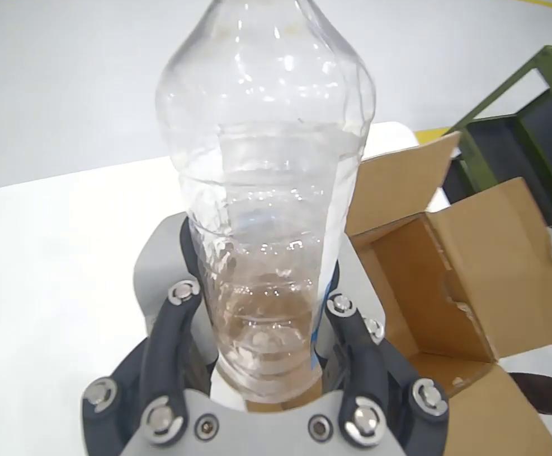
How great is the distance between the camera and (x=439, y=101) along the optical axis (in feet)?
5.895

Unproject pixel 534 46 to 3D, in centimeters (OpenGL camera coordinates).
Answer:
(247.8, 173.6, -244.6)

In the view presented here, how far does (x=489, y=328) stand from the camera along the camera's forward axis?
372mm

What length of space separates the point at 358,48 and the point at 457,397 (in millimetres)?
2045

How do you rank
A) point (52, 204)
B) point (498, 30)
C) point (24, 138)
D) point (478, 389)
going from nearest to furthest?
point (478, 389) < point (52, 204) < point (24, 138) < point (498, 30)

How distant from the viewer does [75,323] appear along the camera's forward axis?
0.397 m

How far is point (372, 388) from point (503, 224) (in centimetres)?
43.2

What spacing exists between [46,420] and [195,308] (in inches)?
18.98

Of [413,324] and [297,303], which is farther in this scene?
[413,324]

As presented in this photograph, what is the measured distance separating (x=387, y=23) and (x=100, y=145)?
2113 mm

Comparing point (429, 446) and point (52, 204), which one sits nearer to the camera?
point (429, 446)

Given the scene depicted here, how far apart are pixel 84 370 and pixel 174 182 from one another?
1.138 feet

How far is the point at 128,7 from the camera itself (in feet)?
4.803

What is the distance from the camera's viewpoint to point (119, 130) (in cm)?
119.7

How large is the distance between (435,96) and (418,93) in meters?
0.138

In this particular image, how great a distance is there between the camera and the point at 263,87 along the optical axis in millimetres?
67

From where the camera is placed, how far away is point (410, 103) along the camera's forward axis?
5.632ft

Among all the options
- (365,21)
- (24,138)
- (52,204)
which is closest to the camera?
(52,204)

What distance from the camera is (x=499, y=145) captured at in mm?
1044

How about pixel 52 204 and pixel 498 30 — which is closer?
pixel 52 204

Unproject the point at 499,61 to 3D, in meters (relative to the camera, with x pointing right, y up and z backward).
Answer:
(1.833, 1.365, -2.163)

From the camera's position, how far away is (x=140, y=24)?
4.722 feet

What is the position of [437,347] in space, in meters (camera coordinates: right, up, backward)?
(0.280, -0.206, -0.456)
